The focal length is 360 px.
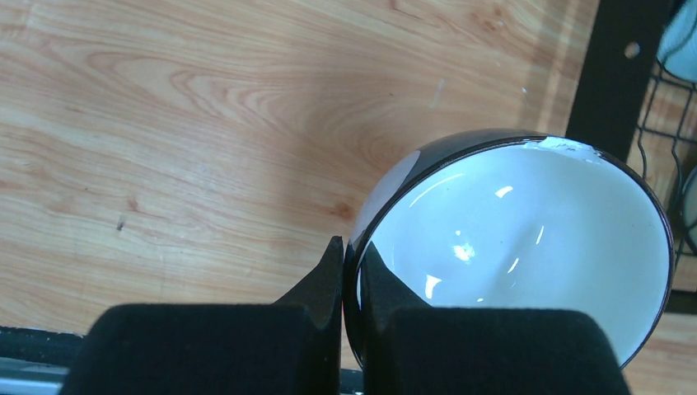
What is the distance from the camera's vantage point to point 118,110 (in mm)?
208

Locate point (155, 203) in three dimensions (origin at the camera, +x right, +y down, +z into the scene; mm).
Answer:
(-119, 4, 220)

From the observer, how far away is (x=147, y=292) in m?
0.23

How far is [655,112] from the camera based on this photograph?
29.1cm

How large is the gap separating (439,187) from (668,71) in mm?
244

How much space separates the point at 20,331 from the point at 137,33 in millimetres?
193

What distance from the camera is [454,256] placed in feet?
0.50

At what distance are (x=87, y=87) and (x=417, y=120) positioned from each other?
0.663 ft

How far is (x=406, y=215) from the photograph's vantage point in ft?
0.47

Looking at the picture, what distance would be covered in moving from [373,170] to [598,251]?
0.14 metres

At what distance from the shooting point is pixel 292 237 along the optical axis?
0.792 feet

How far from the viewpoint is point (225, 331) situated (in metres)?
0.03

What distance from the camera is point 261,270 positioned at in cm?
24.0

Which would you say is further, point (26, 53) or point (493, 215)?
point (26, 53)

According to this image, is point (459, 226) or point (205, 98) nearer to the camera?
point (459, 226)

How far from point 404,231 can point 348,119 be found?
11.7 cm

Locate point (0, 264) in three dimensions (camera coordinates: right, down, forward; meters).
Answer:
(-0.202, 0.039, 0.208)

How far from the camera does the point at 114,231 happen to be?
0.714ft

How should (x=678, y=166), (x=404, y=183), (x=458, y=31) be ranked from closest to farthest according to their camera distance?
(x=404, y=183), (x=458, y=31), (x=678, y=166)

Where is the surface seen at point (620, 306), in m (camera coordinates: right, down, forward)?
(0.102, 0.041, 0.130)

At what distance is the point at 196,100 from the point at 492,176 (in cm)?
17.5

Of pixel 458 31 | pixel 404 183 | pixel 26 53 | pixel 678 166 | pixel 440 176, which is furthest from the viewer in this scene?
pixel 678 166

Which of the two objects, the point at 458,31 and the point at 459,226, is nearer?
the point at 459,226
